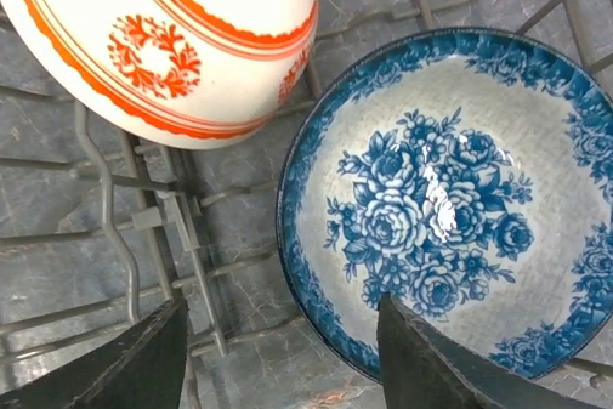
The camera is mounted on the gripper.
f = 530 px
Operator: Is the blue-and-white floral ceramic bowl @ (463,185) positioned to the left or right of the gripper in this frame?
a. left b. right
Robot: b
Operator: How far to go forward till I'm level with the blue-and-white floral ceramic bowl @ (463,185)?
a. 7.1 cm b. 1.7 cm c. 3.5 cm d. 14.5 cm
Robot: a
